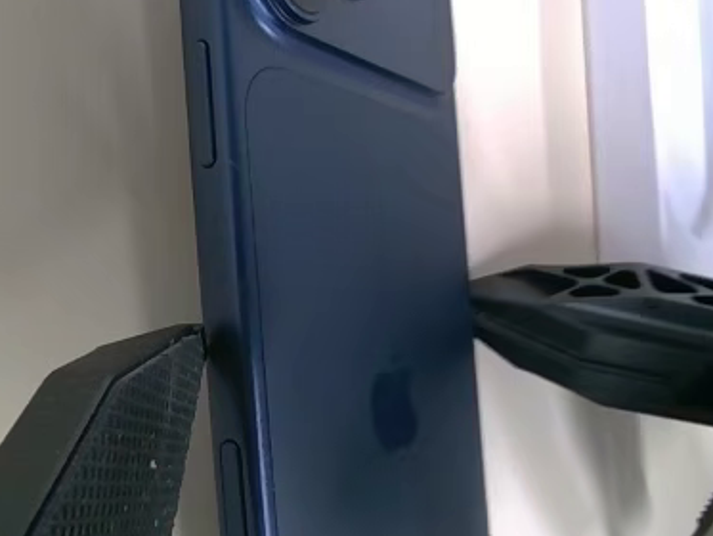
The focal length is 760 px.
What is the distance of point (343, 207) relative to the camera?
0.124 metres

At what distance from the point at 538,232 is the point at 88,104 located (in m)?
0.121

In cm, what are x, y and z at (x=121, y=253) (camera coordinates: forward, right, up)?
(12.4, -3.8, 0.2)

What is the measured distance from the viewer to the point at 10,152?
11.5 centimetres

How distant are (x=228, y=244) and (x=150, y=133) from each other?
3.7 centimetres

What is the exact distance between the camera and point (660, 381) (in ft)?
0.514

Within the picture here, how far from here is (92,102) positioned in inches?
4.87

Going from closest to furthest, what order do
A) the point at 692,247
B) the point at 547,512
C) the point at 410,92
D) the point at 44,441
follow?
the point at 44,441 < the point at 410,92 < the point at 547,512 < the point at 692,247

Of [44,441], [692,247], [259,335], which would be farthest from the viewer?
[692,247]

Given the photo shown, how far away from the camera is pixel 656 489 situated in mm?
230

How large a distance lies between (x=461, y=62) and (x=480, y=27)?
13 mm

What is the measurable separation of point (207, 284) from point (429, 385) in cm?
5.5

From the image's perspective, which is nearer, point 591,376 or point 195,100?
point 195,100

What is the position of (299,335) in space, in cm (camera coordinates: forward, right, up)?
(11.1, -0.8, -1.0)

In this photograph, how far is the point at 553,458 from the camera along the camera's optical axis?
0.651 ft

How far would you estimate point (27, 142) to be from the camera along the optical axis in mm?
117

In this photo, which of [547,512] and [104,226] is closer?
[104,226]

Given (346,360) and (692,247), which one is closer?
(346,360)

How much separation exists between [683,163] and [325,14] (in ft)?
0.534

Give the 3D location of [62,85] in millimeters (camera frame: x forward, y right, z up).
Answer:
(121, -46, 29)

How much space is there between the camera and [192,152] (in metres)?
0.107

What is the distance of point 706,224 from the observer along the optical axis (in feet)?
0.820

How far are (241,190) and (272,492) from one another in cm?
4.2
